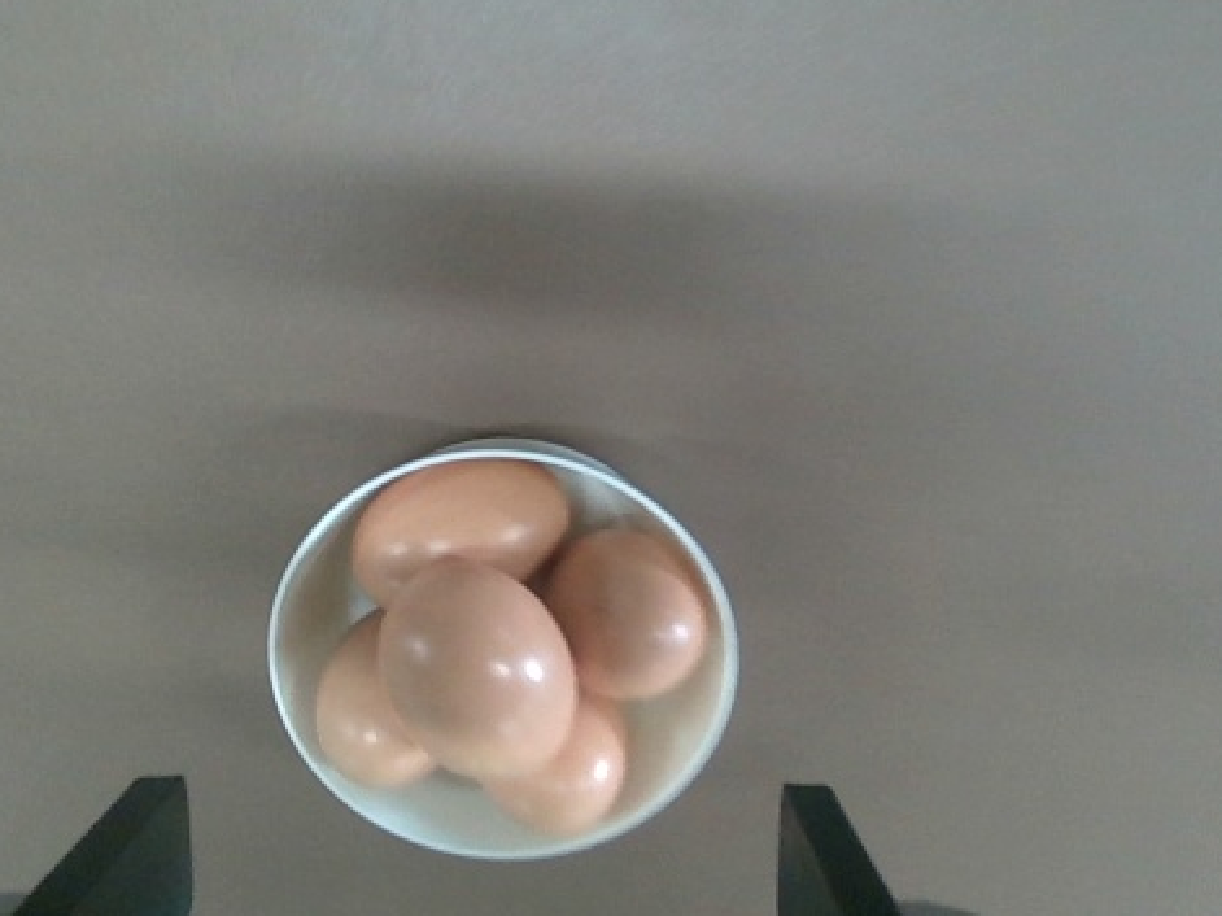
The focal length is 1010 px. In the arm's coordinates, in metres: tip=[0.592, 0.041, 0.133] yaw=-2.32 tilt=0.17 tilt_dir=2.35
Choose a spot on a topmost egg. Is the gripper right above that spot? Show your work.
Topmost egg: pixel (499, 515)
Going straight down, the gripper lands at: (513, 615)
Error right in the picture ≈ -0.004 m
Error up in the picture ≈ 0.014 m
Picture right, in the arm's axes = (cos(yaw), sin(yaw)) = (cos(-2.32), sin(-2.32)) = (-0.681, -0.732)
Picture up, in the arm's axes = (-sin(yaw), cos(yaw)) = (0.732, -0.681)
Move = error right × picture right + error up × picture up = -0.004 × (-0.681, -0.732) + 0.014 × (0.732, -0.681) = (0.013, -0.007) m
New position = tip + move = (0.592, 0.041) + (0.013, -0.007) = (0.605, 0.034) m
Length of the move = √(0.013² + (-0.007)²) = 0.015 m
Lined up (within 0.02 m)? 0.015 < 0.02, so yes
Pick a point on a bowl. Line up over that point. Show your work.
Bowl: pixel (442, 813)
Going straight down, the gripper lands at: (513, 615)
Error right in the picture ≈ -0.022 m
Error up in the picture ≈ -0.074 m
Picture right, in the arm's axes = (cos(yaw), sin(yaw)) = (cos(-2.32), sin(-2.32)) = (-0.681, -0.732)
Picture up, in the arm's axes = (-sin(yaw), cos(yaw)) = (0.732, -0.681)
Move = error right × picture right + error up × picture up = -0.022 × (-0.681, -0.732) + (-0.074) × (0.732, -0.681) = (-0.039, 0.066) m
New position = tip + move = (0.592, 0.041) + (-0.039, 0.066) = (0.553, 0.107) m
Length of the move = √((-0.039)² + 0.066²) = 0.077 m
Already lined up (within 0.02 m)? 0.077 ≥ 0.02, so no
